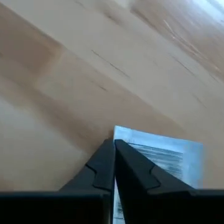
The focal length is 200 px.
For this image, determine the depth of the surface at x=119, y=51.
[a] 2.3 in
[b] 1.1 in
[c] 4.9 in
[d] 0.5 in
[c]
How distant is the surface at x=63, y=16 from the small packet located at x=174, y=161?
[a] 4.3 in
[b] 10.3 in
[c] 15.9 in
[d] 6.6 in
[a]
What's the depth of the small packet located at x=174, y=161 in this frame?
[a] 8.0 in
[b] 4.9 in
[b]
What is the distance between the camera and the surface at x=45, y=10?
[a] 8.9 in
[b] 4.5 in
[c] 6.3 in
[b]
The surface at x=45, y=10 is how far from the surface at x=200, y=78?
[a] 8.5 in
[b] 17.3 in
[c] 2.1 in
[d] 4.2 in
[d]
If you measured straight from the surface at x=37, y=184 to the surface at x=119, y=51 with a ruler, what would you get?
[a] 3.5 in
[b] 2.0 in
[a]
